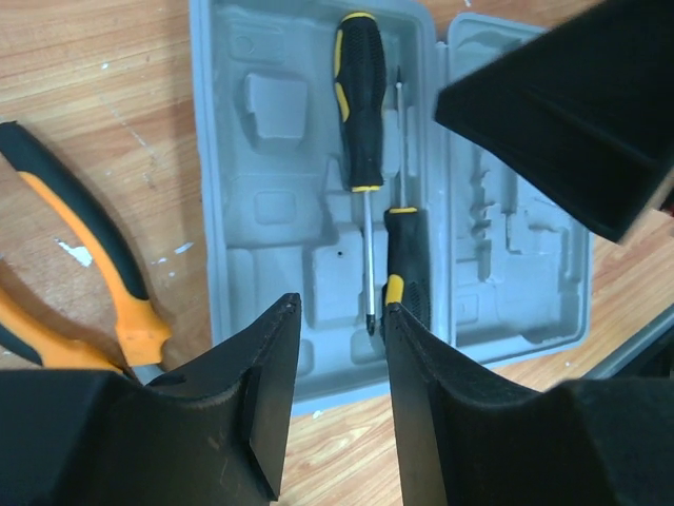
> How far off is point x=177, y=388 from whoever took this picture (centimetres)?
About 6.8 cm from the camera.
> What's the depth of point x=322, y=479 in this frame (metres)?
It's about 0.233 m away.
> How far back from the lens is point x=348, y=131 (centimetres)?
Roughly 20.2 cm from the viewpoint.
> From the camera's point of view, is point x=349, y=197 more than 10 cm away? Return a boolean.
True
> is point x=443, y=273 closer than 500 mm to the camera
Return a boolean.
True
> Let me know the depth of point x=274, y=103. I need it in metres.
Depth: 0.186 m.
